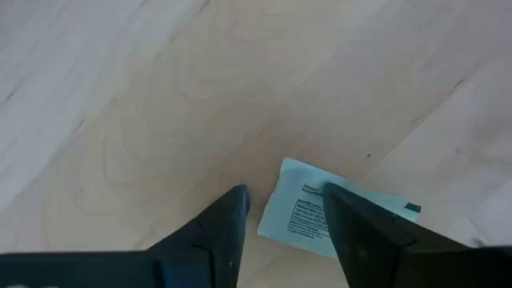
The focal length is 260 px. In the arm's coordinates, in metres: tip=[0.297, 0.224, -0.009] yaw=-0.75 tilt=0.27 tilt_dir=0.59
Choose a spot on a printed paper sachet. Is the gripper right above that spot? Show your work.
Printed paper sachet: at (320, 210)
Spot straight below the gripper: (281, 191)
Gap right in the picture ≈ 0.015 m
Gap up in the picture ≈ -0.005 m
Picture right, in the arm's axes = (cos(yaw), sin(yaw)) = (cos(-0.75), sin(-0.75)) = (0.732, -0.682)
Picture up, in the arm's axes = (-sin(yaw), cos(yaw)) = (0.682, 0.732)
Move = gap right · picture right + gap up · picture up = 0.015 · (0.732, -0.682) + (-0.005) · (0.682, 0.732) = (0.008, -0.014) m
New position = tip + move = (0.297, 0.224) + (0.008, -0.014) = (0.305, 0.210) m
Distance to move = √(0.008² + (-0.014)²) = 0.016 m
Lined up (within 0.02 m)? 0.016 < 0.02, so yes
